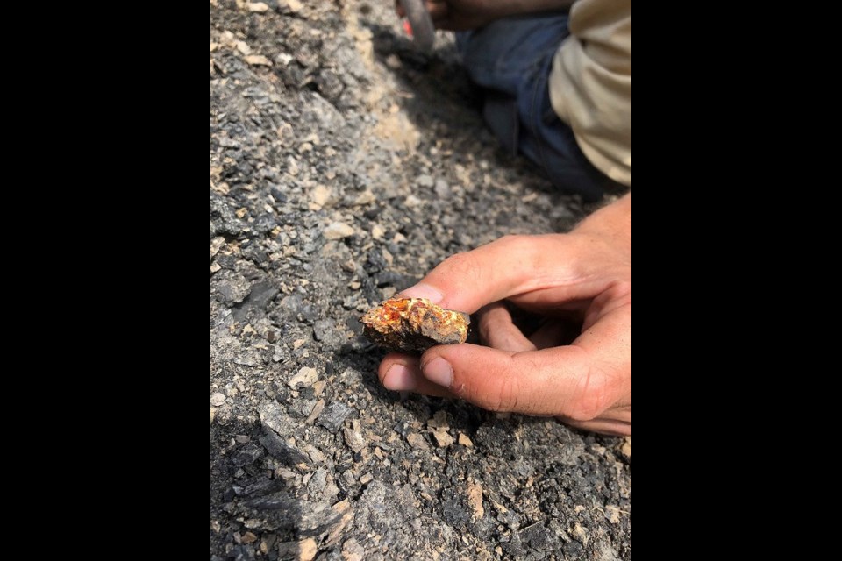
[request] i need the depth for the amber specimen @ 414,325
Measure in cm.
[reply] 28.4 cm
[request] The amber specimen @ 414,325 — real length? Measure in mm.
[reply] 43 mm
